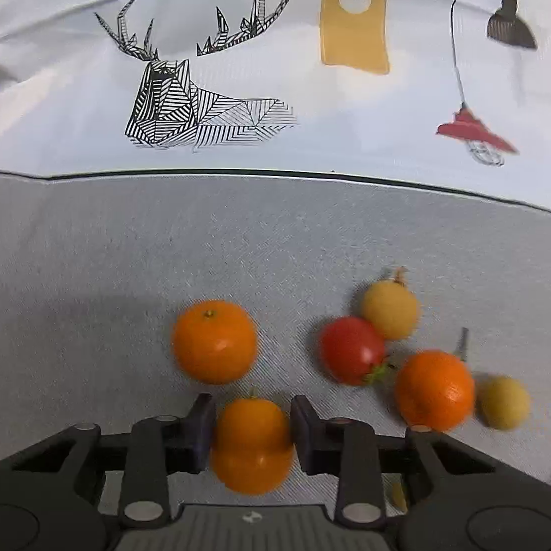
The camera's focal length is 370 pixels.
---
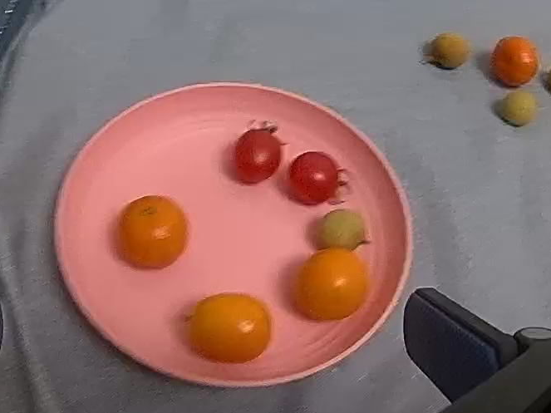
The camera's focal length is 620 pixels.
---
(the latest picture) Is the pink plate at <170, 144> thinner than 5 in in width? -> No.
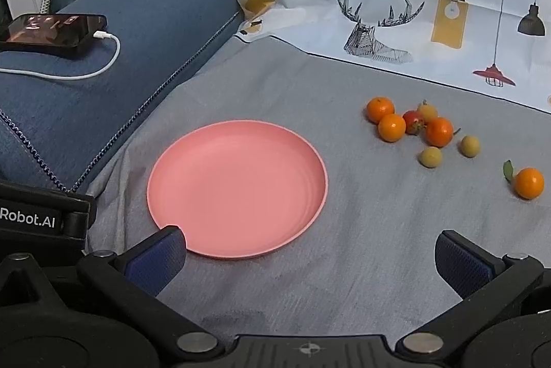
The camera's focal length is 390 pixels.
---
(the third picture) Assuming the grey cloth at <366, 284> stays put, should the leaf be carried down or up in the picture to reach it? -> down
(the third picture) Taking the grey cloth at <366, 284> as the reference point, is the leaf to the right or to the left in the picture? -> right
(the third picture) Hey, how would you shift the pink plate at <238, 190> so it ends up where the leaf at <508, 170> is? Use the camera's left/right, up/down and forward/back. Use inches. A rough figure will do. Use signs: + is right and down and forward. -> [+14, -1, +1]
